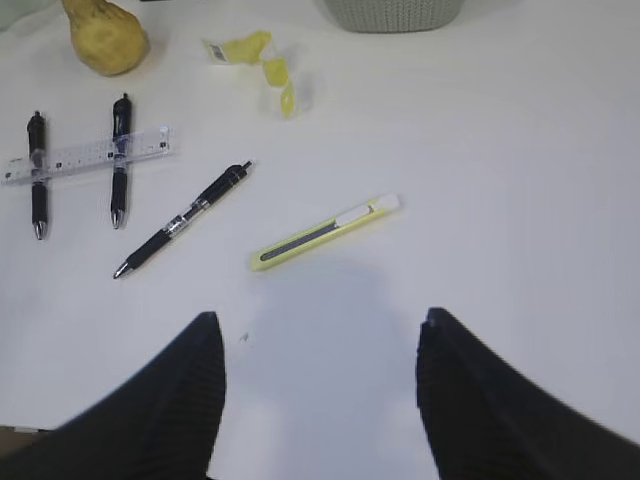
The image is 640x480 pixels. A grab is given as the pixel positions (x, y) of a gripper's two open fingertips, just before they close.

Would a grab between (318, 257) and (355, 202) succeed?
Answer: No

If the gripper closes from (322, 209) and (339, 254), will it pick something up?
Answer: Yes

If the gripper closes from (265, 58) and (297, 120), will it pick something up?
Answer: No

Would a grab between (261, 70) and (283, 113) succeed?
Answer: No

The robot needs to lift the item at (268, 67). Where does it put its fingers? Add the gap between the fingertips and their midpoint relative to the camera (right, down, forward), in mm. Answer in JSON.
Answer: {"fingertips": [[270, 102], [295, 69]], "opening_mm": 42, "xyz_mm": [-36, -125, 457]}

